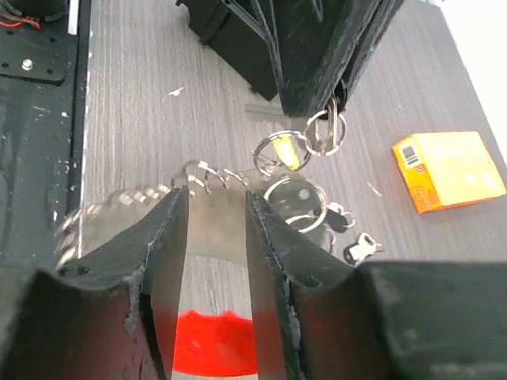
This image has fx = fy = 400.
the orange box at pixel (448, 170) - width (centimeters):
11
the orange box at pixel (448, 170) z-depth (centimeters):
54
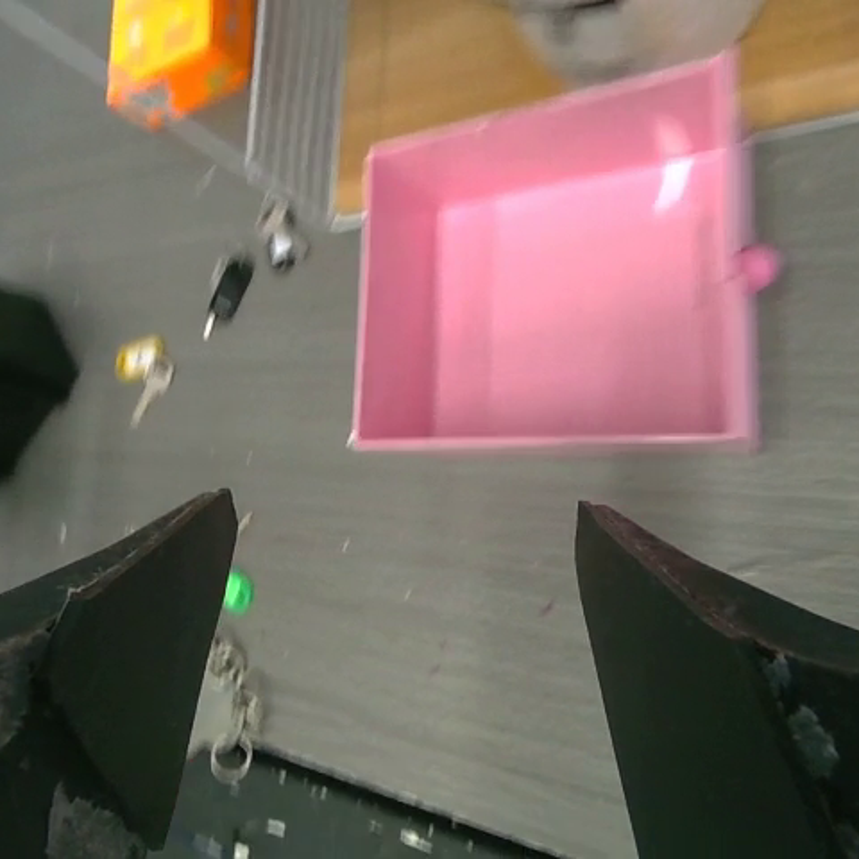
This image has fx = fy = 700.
the pink tray at pixel (557, 281) - width (centimeters):
17
the pink tray at pixel (557, 281) z-depth (centimeters):
36
